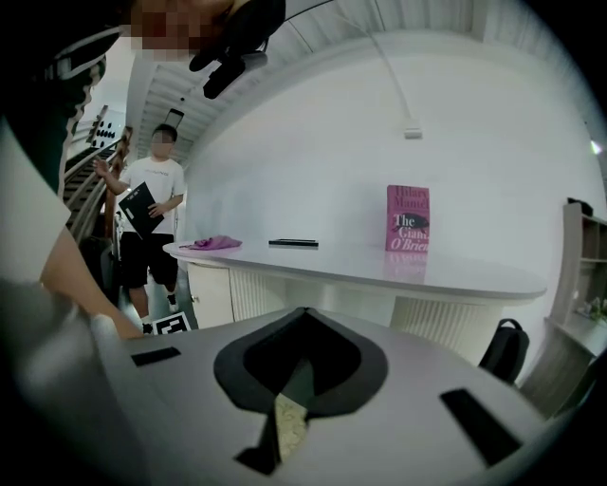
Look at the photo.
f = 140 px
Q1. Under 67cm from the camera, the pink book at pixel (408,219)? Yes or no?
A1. Yes.

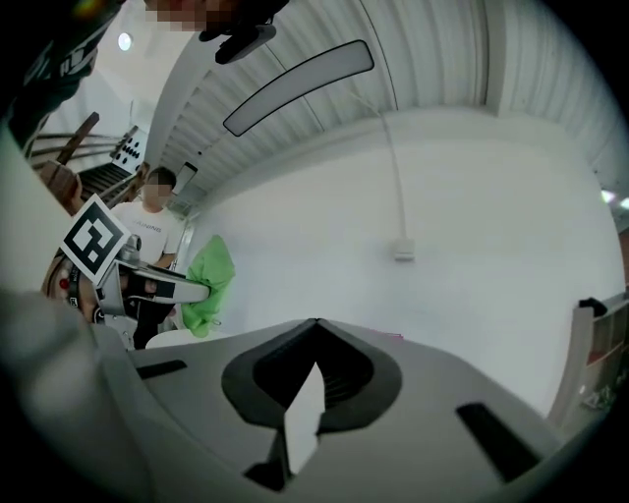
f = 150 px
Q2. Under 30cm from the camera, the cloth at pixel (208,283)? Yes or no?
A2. Yes.

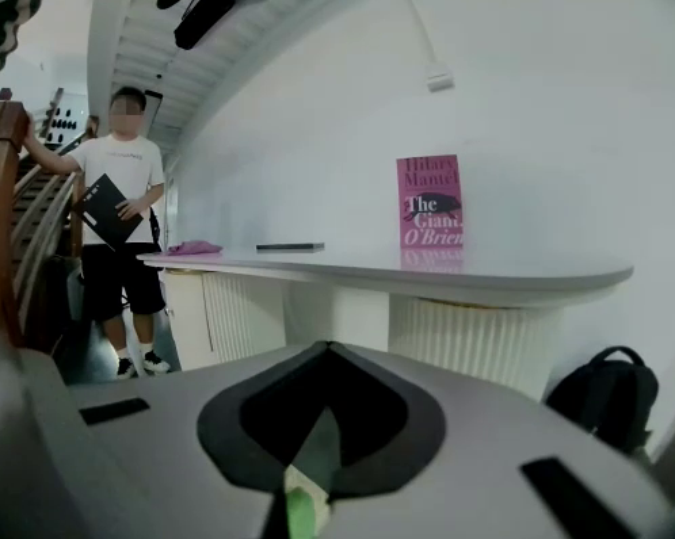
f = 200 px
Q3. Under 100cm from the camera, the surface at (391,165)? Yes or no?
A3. Yes.

